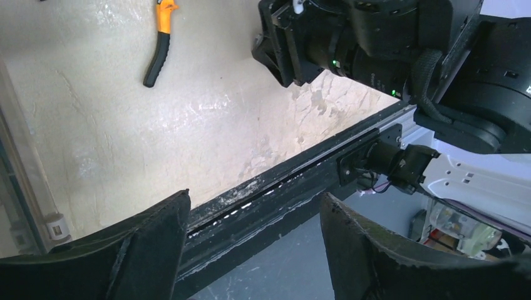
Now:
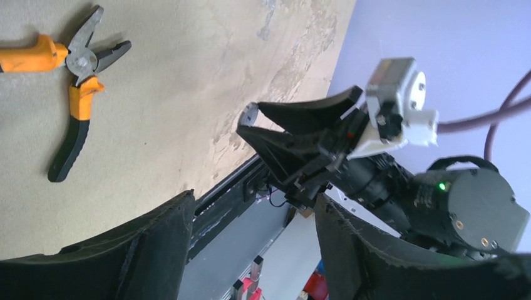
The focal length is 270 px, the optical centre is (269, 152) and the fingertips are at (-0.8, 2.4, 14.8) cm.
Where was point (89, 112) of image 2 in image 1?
[168, 26]
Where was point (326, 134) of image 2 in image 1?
out of view
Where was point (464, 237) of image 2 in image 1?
out of view
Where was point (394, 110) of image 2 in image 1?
out of view
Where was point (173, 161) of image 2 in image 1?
[250, 106]
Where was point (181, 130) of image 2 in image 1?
[256, 74]
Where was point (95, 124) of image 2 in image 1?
[177, 46]
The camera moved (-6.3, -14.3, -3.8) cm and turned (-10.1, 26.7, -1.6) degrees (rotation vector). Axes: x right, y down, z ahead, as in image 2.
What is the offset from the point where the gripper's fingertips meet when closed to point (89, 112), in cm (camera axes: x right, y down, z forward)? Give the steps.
In image 1: (168, 26)
Lens distortion: small
With the camera's turn undone = (168, 26) rotated by (10.1, -26.7, 1.6) degrees = (-49, -116)
Parallax in y = -116 - 112 = -228 px
Pixels from centre = -116 - 152 = -268 px
Depth = (focal length × move down - pixels from centre × move ahead) / parallax = (270 × (-14.3) - (-268) × (-3.8)) / (-228) = (-3861 - 1018.4) / (-228) = -4879.4 / (-228) = 21.4 cm
Right of the camera ≈ -14.5 cm
Down from the camera ≈ -3.2 cm
Offset = (right, down, depth) - fingertips = (-14.5, -3.2, 21.4) - (-0.8, 2.4, 14.8) = (-13.7, -5.6, 6.6) cm
If I closed now, would that point be between the fingertips? no
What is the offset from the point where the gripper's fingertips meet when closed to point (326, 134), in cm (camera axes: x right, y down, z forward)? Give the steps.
In image 1: out of view, so can't triangulate
Depth by eye ≈ 21.8 cm
Right of the camera = (x - centre x) × depth / focal length = (326 - 269) × 21.8 / 270 = 4.6 cm
Down from the camera = (y - centre y) × depth / focal length = (134 - 152) × 21.8 / 270 = -1.5 cm
Offset = (right, down, depth) - fingertips = (4.6, -1.5, 21.8) - (-0.8, 2.4, 14.8) = (5.4, -3.9, 7.0) cm
If I closed now, would that point be between the fingertips? no
